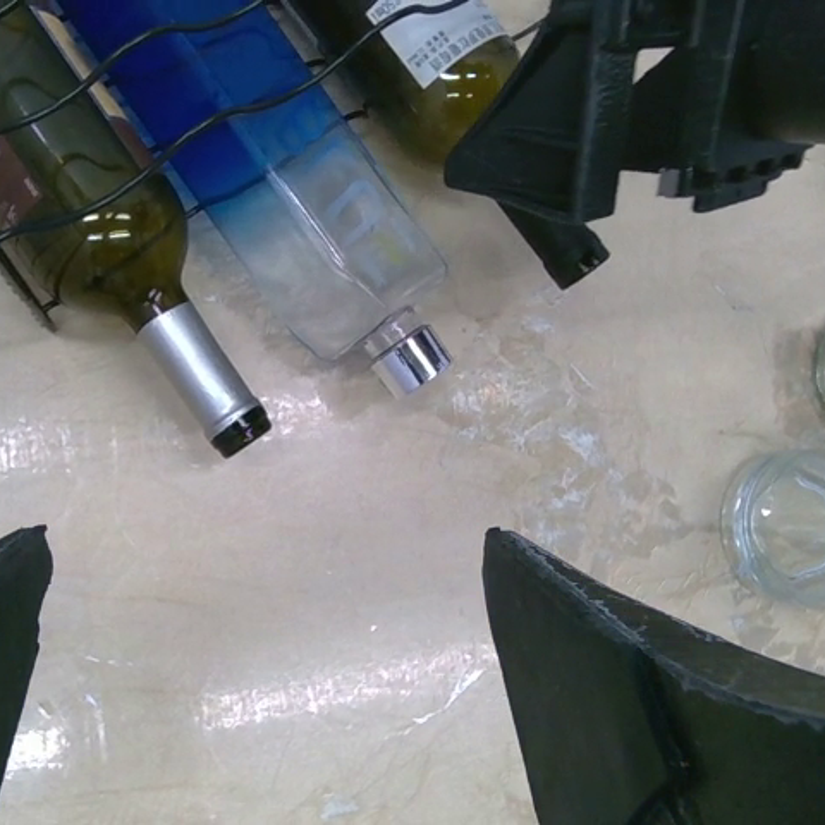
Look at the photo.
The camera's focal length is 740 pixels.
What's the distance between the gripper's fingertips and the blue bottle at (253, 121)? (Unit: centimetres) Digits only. 24
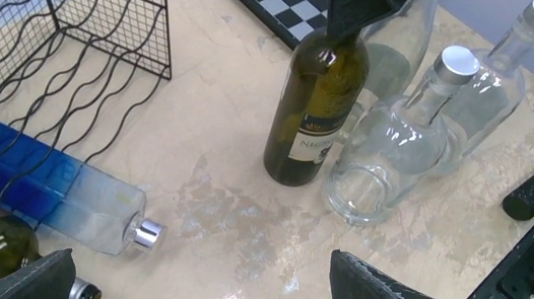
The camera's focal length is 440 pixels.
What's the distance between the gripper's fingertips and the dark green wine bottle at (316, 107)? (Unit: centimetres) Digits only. 30
